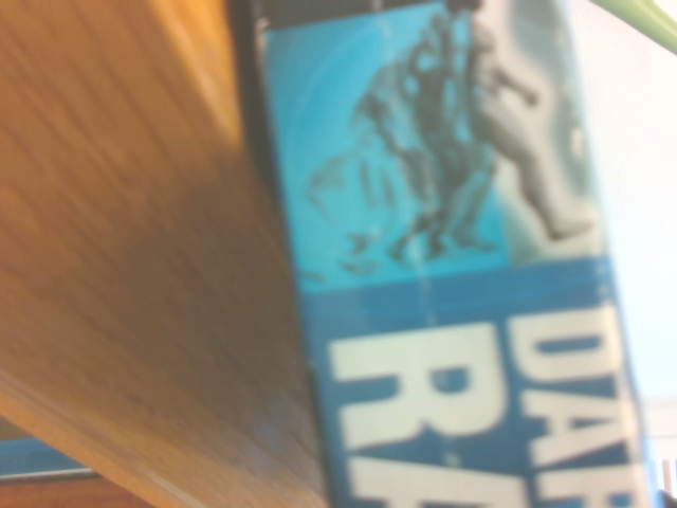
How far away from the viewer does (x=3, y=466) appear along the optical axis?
10.01 inches

